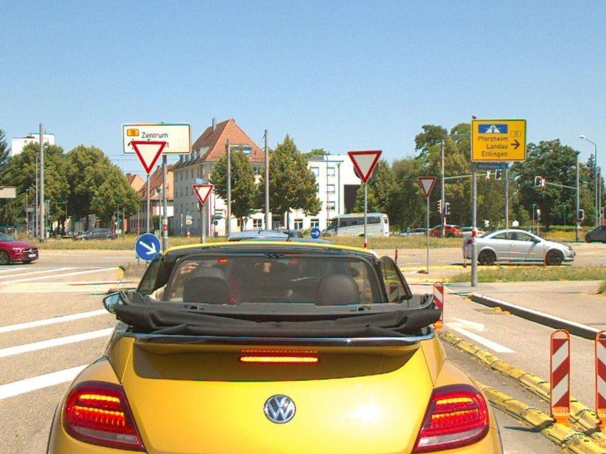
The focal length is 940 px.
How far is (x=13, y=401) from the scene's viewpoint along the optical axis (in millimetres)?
8423

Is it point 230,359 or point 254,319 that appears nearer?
point 230,359

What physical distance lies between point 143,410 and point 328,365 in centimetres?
69

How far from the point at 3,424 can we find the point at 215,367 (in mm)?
4501

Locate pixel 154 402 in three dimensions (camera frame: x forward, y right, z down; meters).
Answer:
(3.35, -0.53, 0.60)

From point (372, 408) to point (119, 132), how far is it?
22.5m

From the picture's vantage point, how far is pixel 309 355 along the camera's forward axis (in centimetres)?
350

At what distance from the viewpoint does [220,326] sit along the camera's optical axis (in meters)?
3.65

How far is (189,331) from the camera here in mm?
3660

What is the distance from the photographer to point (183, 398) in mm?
3350

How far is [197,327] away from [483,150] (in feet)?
75.5

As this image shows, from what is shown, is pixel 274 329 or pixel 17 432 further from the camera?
pixel 17 432

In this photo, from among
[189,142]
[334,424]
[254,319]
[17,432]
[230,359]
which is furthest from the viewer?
[189,142]

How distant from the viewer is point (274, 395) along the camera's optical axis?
3.32 meters

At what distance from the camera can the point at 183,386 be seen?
338 centimetres

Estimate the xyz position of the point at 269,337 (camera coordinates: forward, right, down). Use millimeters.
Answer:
(3581, -127, 401)

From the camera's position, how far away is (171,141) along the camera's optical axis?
25.4 metres

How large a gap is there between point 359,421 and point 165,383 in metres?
0.71

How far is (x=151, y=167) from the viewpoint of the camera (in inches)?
838

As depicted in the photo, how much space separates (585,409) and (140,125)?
750 inches

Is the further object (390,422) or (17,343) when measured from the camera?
(17,343)

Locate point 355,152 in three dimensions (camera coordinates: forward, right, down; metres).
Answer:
(21.68, 1.19, -1.64)

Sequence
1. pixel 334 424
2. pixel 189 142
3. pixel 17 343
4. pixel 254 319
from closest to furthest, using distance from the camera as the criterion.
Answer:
pixel 334 424, pixel 254 319, pixel 17 343, pixel 189 142
